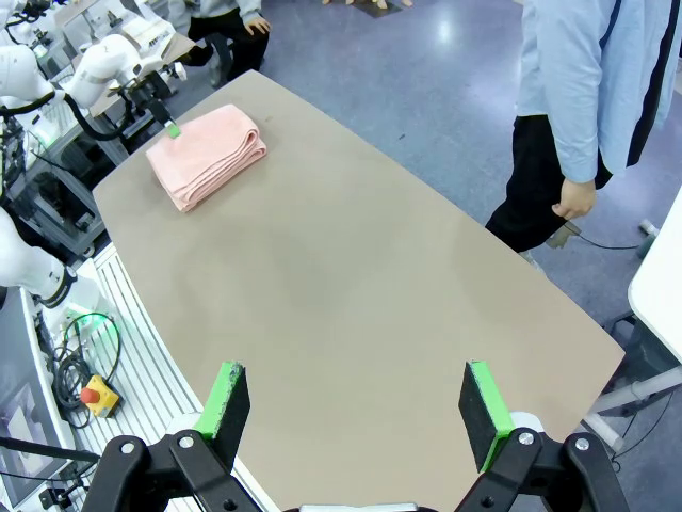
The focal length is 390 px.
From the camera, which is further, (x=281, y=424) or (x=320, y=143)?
(x=320, y=143)

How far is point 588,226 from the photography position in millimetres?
1591

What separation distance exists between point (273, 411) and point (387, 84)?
2165mm

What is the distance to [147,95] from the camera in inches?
30.54

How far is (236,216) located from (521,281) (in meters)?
0.579

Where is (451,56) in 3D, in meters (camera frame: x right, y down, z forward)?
(0.734, -1.422, 2.300)

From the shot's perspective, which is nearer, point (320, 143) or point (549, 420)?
point (549, 420)

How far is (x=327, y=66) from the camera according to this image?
7.910 ft

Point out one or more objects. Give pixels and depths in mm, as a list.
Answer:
- towel (205, 155): 809 mm

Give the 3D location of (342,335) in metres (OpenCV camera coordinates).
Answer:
(-0.002, 0.119, 0.635)

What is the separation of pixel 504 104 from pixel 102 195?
2.114 m

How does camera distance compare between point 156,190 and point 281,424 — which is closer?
point 281,424

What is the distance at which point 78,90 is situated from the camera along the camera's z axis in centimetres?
70.3

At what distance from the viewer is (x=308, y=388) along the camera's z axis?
0.603 metres

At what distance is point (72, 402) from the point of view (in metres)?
0.774

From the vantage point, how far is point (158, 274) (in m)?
0.754

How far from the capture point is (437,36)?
7.978ft

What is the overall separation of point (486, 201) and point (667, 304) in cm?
124.5
